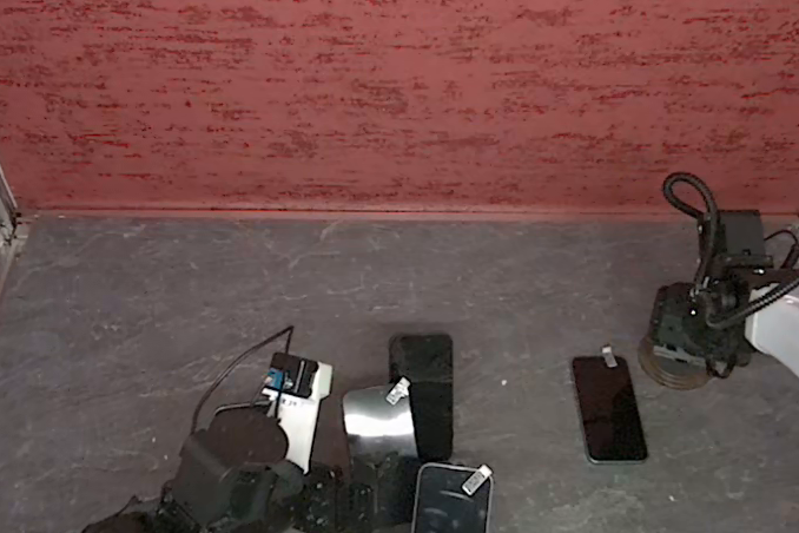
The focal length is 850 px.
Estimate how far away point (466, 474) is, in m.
0.809
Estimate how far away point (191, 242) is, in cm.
121.0
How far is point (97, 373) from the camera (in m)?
1.068
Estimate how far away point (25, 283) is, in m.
1.162
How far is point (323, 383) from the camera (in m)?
0.696
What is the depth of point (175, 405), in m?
1.038
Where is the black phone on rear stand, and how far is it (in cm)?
(429, 361), 93.8 cm
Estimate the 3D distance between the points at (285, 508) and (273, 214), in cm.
67.3
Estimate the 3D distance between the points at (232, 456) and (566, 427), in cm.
55.8
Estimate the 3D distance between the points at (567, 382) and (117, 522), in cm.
63.6
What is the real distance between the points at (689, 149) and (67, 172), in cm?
87.3
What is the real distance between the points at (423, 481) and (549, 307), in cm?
40.6
